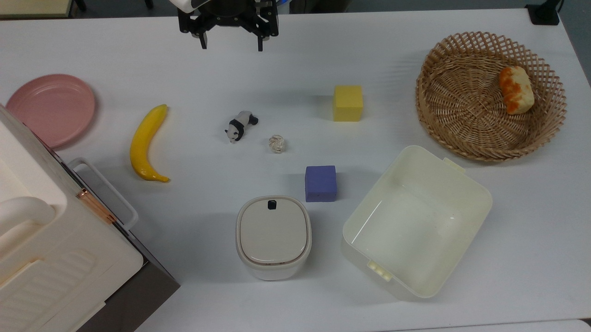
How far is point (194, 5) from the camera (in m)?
0.497
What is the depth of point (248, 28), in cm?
62.3
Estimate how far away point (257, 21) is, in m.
0.645
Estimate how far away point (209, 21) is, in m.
0.608
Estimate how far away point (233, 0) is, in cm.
54.4
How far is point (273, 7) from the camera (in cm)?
60.7
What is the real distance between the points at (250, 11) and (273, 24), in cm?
4.2
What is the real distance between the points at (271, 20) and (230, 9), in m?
0.077
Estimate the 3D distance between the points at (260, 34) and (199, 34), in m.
0.097
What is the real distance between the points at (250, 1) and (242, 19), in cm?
3.6
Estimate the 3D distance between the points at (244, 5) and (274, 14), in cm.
6.7
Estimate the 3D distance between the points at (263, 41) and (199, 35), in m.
0.101
